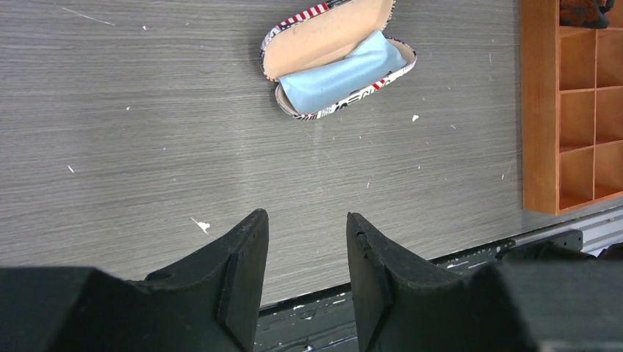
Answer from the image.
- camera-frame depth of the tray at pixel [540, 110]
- Approximately 0.44m.
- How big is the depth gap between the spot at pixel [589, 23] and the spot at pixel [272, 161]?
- Approximately 0.07m.
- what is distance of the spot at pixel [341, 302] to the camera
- Approximately 0.38m.
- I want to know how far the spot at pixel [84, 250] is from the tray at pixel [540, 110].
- Approximately 0.57m.
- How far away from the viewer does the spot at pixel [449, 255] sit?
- Approximately 0.45m.
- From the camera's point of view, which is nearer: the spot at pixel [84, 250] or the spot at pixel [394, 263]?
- The spot at pixel [394, 263].
